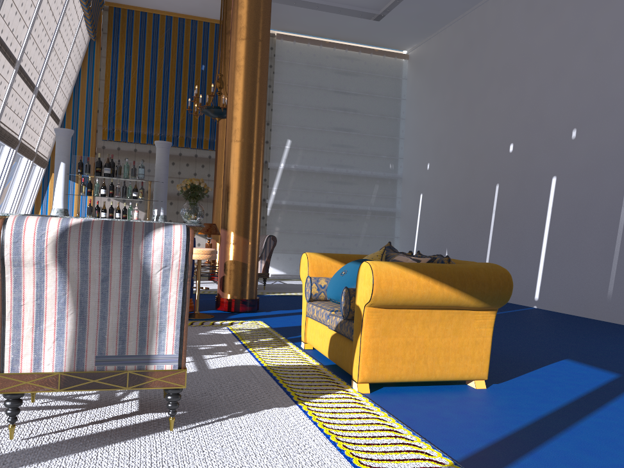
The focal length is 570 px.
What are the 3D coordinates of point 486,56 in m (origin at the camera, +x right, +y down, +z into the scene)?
(3.41, -3.48, 11.06)

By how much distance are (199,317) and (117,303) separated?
3.91 meters

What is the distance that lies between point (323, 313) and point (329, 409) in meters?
1.24

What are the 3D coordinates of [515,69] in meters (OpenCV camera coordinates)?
(3.66, -2.95, 10.14)

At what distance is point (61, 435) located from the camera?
259cm

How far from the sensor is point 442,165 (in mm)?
12498

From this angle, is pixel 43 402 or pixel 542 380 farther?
pixel 542 380

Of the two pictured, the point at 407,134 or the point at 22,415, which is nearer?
the point at 22,415

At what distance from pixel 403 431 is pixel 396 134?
39.8ft

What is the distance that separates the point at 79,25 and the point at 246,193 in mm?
6365

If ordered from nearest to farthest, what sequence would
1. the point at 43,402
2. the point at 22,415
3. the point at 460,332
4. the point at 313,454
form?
1. the point at 313,454
2. the point at 22,415
3. the point at 43,402
4. the point at 460,332

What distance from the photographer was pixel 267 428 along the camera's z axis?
280 cm

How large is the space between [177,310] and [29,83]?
7754 mm

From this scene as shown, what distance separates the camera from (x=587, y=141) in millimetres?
8394

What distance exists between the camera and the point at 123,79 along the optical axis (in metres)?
12.5

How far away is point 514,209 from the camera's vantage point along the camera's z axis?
999 cm

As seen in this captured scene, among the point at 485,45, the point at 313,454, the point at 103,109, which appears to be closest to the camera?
the point at 313,454

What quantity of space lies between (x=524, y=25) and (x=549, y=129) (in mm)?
2117

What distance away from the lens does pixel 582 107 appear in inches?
336

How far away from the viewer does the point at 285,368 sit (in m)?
4.09

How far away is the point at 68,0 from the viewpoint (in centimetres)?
949

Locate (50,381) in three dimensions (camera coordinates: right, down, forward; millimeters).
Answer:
(-1125, 634, 2470)

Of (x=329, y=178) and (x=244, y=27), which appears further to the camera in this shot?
(x=329, y=178)
